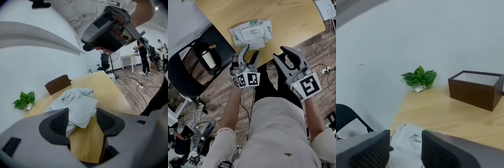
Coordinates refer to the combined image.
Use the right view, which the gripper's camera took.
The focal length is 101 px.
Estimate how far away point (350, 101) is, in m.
0.91
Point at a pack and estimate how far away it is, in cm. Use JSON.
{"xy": [407, 145], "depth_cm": 23.9}
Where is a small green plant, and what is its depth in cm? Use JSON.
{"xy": [420, 77], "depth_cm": 59.0}
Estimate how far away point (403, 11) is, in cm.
53.5
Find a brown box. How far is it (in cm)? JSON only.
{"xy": [476, 89], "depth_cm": 33.1}
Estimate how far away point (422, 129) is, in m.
0.28
